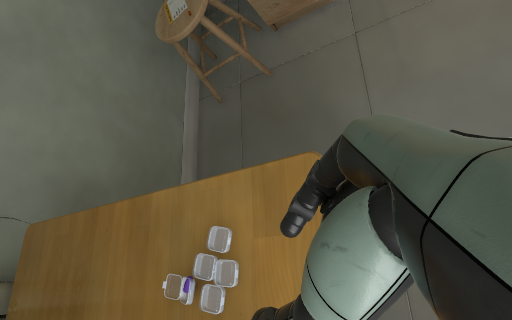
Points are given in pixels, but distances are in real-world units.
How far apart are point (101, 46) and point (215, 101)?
59.7 centimetres

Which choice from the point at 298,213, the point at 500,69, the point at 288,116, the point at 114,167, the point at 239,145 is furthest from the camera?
the point at 239,145

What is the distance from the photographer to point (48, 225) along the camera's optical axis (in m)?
0.765

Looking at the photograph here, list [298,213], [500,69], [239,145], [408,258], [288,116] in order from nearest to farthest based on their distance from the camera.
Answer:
1. [408,258]
2. [298,213]
3. [500,69]
4. [288,116]
5. [239,145]

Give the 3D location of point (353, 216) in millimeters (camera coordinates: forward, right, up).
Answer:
(87, 27, -16)

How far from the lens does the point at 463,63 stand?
1055 mm

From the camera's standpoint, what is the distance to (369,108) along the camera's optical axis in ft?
3.913

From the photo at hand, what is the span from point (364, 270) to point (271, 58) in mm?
1561

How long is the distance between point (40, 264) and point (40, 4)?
0.932 m

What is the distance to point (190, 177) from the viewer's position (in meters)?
1.556

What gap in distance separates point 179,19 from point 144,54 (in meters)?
0.320

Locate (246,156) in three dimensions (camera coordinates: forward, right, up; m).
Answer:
(1.457, -0.045, 0.016)

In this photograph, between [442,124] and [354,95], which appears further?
[354,95]

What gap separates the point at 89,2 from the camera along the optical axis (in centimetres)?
129.6

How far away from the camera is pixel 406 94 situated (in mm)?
1130

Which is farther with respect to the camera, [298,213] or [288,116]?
[288,116]

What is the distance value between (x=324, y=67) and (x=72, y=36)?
102.3cm

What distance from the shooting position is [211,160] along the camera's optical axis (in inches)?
61.94

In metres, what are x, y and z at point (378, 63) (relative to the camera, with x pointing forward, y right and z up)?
(1.226, 0.484, 0.381)

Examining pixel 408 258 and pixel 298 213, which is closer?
pixel 408 258

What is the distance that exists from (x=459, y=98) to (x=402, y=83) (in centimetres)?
19.6

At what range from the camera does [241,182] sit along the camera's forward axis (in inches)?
18.73

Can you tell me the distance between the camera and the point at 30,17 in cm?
107.5
